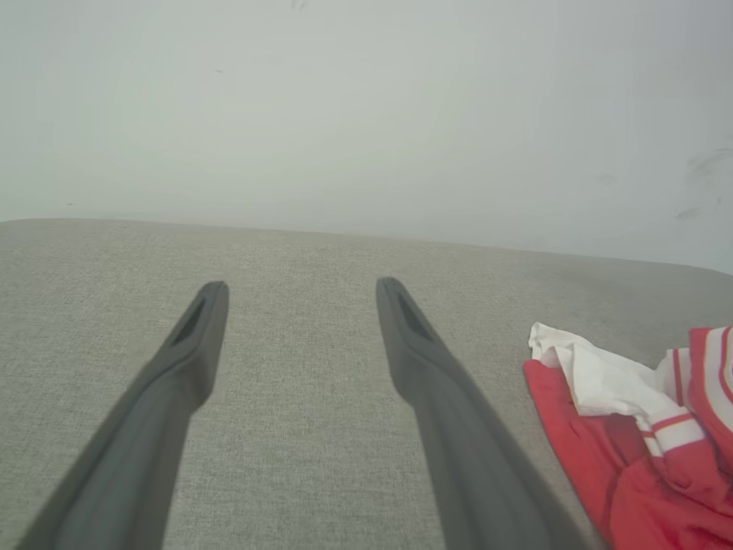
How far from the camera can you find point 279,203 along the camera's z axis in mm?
633

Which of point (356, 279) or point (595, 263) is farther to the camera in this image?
point (595, 263)

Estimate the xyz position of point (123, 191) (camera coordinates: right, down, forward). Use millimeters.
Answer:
(-414, -143, 584)

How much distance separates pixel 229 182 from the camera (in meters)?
0.60

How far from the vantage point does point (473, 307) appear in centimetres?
37.7

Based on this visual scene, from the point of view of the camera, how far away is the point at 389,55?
1.749ft

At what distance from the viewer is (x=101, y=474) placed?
5.1 centimetres

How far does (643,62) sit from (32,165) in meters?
0.98

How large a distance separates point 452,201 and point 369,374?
0.47 metres

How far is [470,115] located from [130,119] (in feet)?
1.74

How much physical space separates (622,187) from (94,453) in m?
0.84

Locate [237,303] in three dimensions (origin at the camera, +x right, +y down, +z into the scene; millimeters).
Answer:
(-115, 25, 322)

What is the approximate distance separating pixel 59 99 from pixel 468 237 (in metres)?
0.71

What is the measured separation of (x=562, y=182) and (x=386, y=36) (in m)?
0.39

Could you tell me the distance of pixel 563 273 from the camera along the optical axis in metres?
0.48

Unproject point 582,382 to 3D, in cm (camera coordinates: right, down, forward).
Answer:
(15.2, 7.6, 28.2)

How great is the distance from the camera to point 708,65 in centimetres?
60.4

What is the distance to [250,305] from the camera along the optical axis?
322mm

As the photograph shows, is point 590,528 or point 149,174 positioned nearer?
point 590,528

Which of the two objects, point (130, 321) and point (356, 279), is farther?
point (356, 279)

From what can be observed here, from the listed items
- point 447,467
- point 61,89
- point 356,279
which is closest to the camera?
point 447,467

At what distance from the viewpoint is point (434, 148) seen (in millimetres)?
619

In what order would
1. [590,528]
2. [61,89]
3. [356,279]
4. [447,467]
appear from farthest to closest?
[61,89], [356,279], [590,528], [447,467]
